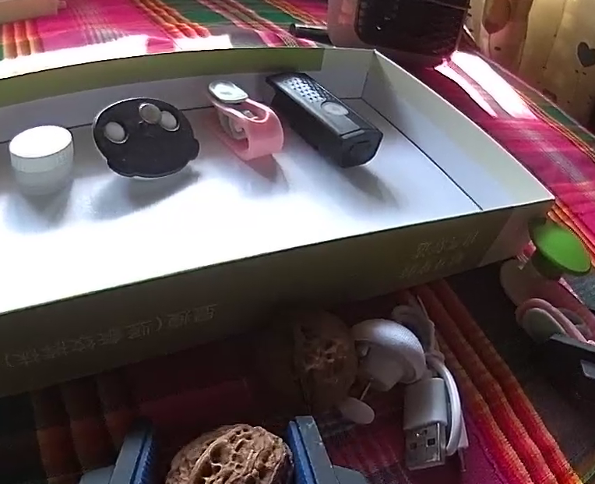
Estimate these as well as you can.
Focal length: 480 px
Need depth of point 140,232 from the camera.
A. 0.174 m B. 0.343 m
A

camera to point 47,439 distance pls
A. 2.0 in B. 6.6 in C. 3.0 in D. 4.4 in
D

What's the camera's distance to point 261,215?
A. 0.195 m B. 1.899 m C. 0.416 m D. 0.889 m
A

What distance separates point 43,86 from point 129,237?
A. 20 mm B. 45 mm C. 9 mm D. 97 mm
D

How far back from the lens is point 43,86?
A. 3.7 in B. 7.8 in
B

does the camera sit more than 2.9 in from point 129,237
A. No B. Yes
B

